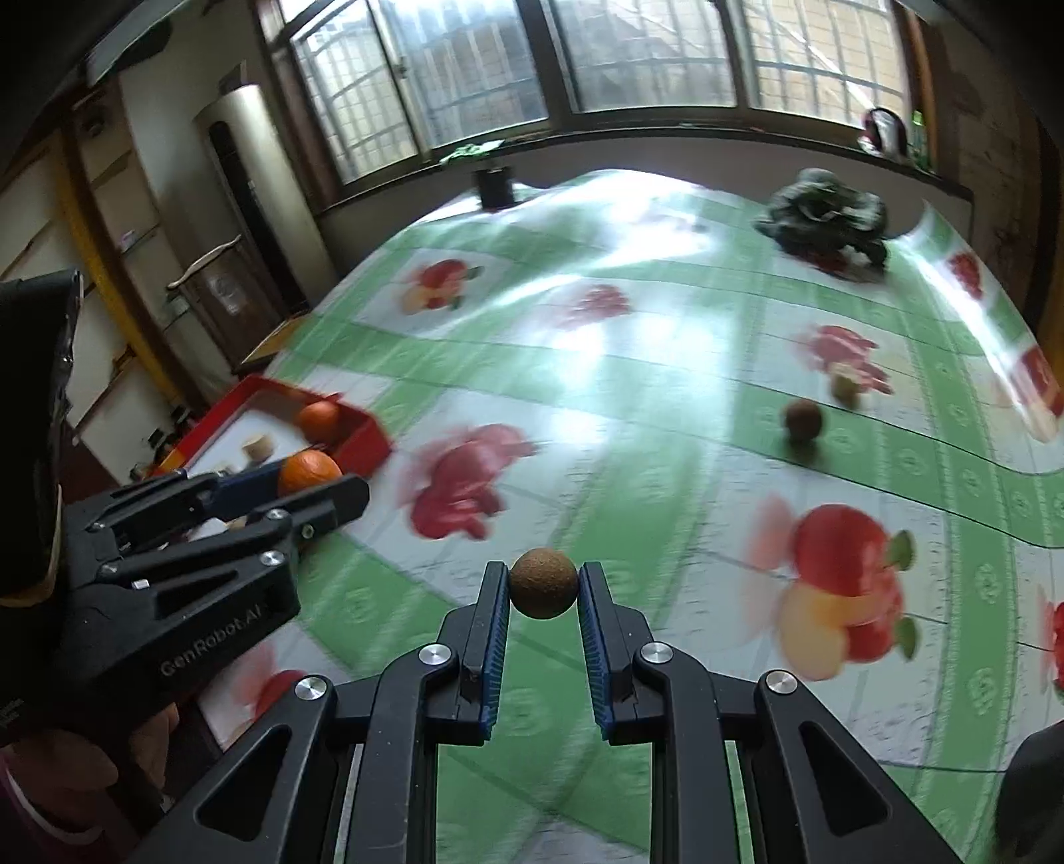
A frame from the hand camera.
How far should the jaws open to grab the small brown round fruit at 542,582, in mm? 20
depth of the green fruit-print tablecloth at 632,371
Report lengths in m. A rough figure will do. 0.26
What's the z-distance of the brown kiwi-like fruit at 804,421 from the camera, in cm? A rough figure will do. 18
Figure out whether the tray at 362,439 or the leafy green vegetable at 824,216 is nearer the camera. tray
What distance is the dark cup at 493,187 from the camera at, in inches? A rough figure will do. 19
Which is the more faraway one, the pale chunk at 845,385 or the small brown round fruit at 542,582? pale chunk
